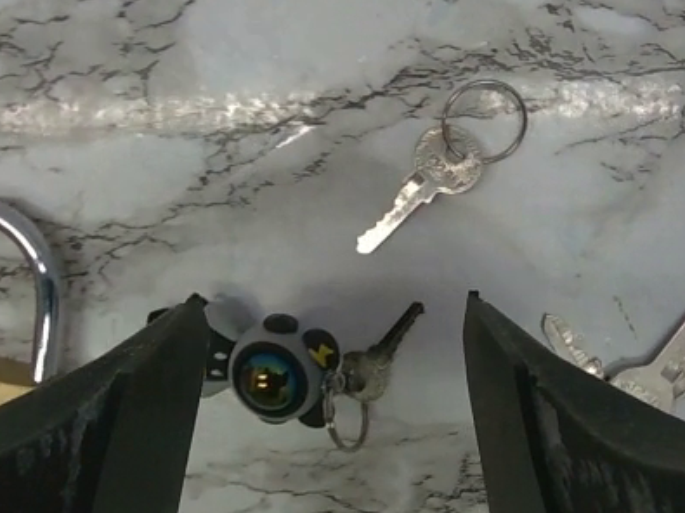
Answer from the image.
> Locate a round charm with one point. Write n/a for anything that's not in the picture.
(x=278, y=371)
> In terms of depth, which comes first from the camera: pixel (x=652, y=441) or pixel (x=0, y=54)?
Pixel (x=652, y=441)
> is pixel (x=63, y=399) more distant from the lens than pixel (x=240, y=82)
No
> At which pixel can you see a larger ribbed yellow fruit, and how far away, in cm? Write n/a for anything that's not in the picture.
n/a
